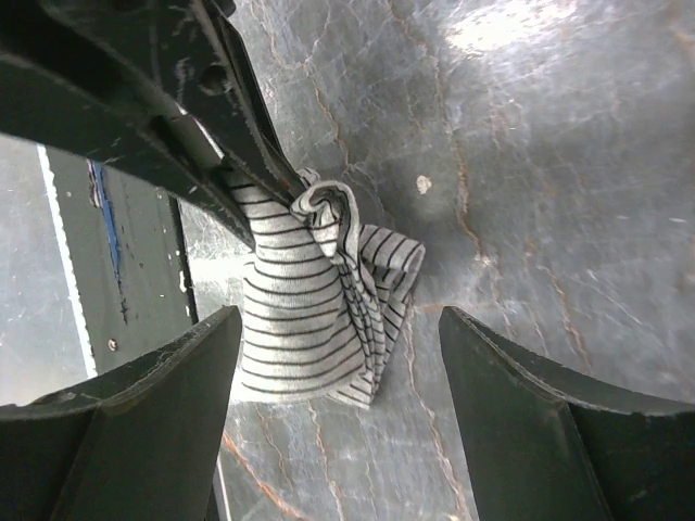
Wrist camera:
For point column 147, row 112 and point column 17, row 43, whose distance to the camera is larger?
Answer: Point column 147, row 112
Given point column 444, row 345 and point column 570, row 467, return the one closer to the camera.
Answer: Point column 570, row 467
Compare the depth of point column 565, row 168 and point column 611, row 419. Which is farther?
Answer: Point column 565, row 168
